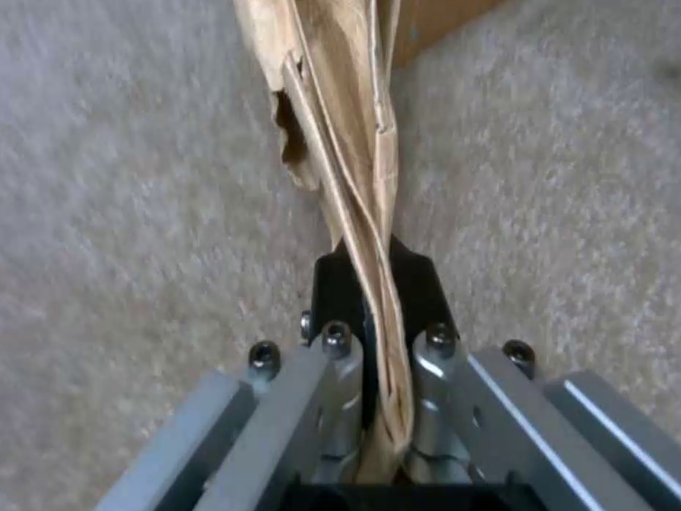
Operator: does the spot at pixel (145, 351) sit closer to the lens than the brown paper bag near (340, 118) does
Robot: no
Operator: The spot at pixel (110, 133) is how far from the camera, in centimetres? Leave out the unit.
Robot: 18.2
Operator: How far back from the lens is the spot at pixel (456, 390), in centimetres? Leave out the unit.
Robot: 8.9
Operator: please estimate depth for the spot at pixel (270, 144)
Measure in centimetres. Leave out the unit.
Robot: 18.8
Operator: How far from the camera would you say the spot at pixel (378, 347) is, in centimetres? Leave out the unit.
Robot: 10.0
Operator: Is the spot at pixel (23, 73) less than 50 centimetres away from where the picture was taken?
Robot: yes
